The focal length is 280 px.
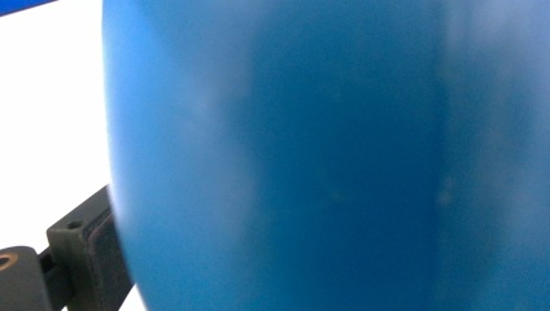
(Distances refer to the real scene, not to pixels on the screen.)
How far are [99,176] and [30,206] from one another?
0.04 meters

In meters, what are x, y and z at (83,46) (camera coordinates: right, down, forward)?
(-0.182, -0.104, 0.267)

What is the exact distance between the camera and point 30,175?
195 millimetres

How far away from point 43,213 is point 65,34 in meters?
0.19

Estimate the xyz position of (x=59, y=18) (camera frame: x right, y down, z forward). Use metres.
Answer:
(-0.223, -0.141, 0.289)

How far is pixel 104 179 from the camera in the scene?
0.19m

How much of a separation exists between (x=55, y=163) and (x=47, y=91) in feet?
0.26

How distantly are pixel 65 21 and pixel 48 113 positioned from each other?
0.13 meters

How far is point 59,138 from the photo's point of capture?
0.21m

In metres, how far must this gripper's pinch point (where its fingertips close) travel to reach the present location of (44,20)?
0.33

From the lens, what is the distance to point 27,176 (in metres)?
0.19

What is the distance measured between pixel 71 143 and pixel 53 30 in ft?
0.50

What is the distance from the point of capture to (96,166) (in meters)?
0.20

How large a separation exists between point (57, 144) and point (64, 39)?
0.427ft

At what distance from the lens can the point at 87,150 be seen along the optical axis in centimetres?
20.6

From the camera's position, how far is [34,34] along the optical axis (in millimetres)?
276

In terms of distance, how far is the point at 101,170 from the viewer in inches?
7.77

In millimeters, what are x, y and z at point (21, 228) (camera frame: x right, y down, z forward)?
(-158, 46, 175)

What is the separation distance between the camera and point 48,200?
7.29 inches
